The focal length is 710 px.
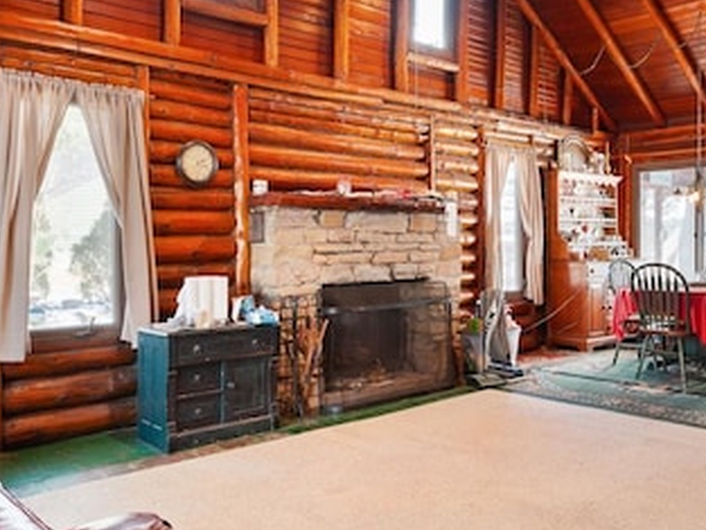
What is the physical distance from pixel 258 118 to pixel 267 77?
36 cm

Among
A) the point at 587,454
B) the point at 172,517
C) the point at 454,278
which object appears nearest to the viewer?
the point at 172,517

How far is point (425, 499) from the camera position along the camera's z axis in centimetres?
373

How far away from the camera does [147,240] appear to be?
540 cm

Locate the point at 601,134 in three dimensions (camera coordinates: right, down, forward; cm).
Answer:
(346, -182, 964)

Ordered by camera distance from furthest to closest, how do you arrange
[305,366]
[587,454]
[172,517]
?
[305,366] > [587,454] > [172,517]

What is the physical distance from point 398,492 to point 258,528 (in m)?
0.81

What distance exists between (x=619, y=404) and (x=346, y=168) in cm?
326

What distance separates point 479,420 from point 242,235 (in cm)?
244

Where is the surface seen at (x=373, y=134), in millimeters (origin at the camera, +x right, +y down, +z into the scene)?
(218, -1309, 7082)

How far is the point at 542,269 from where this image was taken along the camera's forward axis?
346 inches

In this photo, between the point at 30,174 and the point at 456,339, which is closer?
the point at 30,174

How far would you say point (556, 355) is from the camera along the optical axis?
8.26 meters

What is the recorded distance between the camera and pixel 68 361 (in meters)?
5.22

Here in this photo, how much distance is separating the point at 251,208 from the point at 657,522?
12.9 feet

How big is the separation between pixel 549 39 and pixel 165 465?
6.96m

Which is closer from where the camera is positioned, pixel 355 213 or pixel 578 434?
pixel 578 434

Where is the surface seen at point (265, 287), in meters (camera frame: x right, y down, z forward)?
(-0.70, 0.18, 5.86)

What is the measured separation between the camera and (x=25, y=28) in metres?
4.96

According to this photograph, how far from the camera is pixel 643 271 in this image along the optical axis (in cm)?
667

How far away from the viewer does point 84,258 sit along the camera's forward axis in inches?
212

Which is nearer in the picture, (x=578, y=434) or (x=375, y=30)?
(x=578, y=434)

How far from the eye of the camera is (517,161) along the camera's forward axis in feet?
27.8
